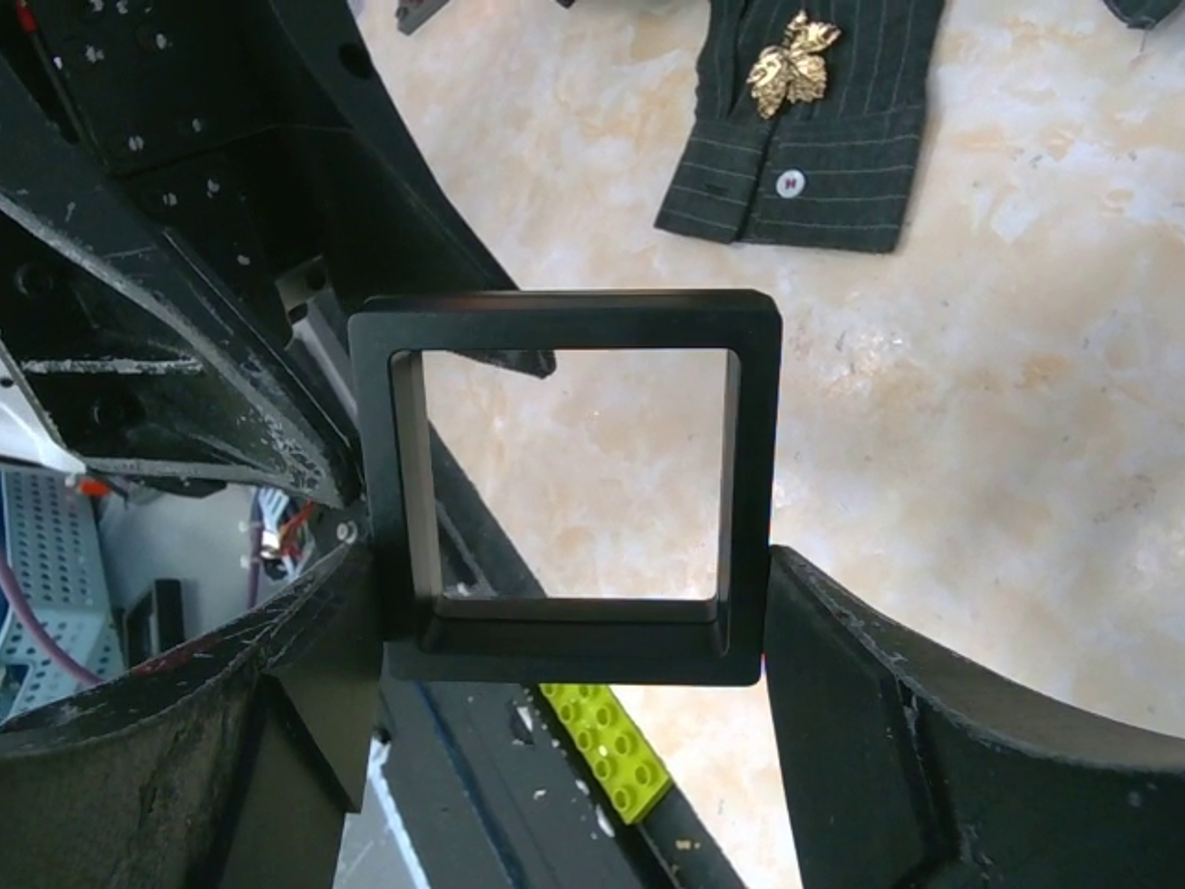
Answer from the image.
**Question:** Which way should someone move the garment located at 798,176 so it appears centred left-to-right in the photo, with the camera unchanged?
**Answer:** Left

**Question:** Which way must the small gold brooch move to be centred horizontally in the photo, right or left?
**Answer:** Left

**Question:** right or left: where does the garment located at 798,176 have to go to get to the black square box located at 482,639?
**Answer:** Left

**Question:** Suppose the garment located at 798,176 doesn't move. Would the black square box located at 482,639 have to travel farther from the camera or closer to the camera to reach it?
**Answer:** Farther

**Question:** Is the gripper opening of 0.093 m wide enough to fit around the black square box located at 482,639? Answer yes or no.
**Answer:** Yes

